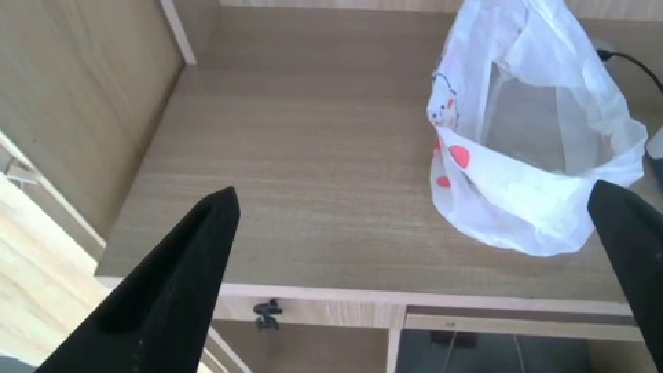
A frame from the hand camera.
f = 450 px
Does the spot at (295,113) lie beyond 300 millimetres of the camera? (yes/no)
Yes.
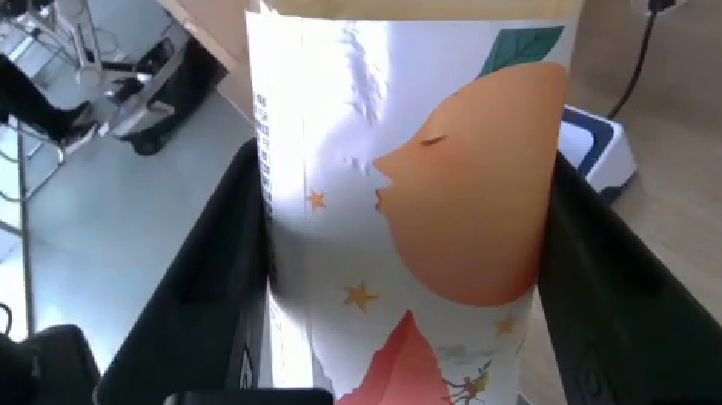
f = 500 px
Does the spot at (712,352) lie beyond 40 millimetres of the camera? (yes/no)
Yes.
